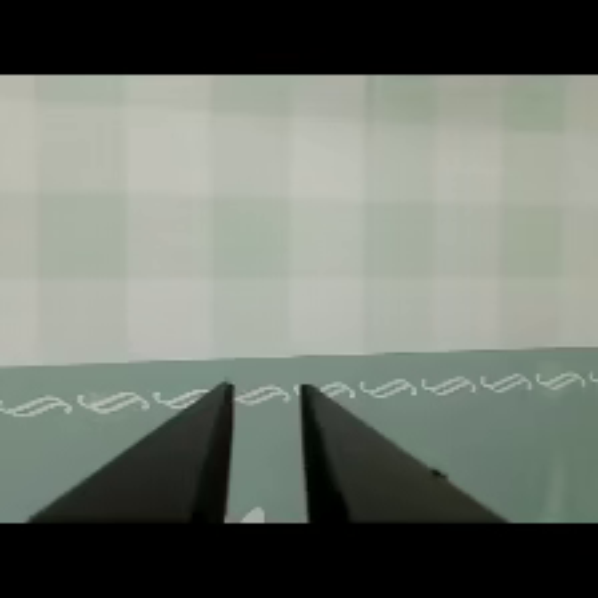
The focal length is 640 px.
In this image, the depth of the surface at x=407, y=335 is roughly 33 cm.
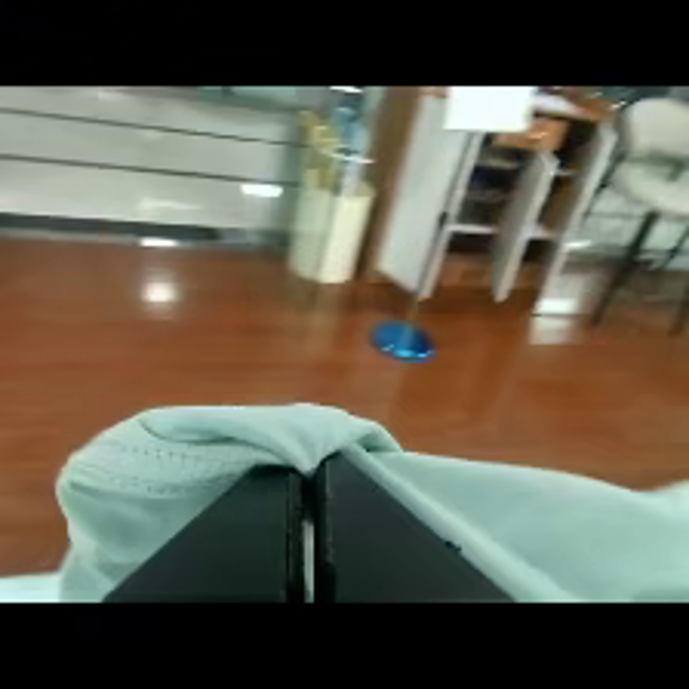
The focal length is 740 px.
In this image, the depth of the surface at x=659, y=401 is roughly 331 cm.
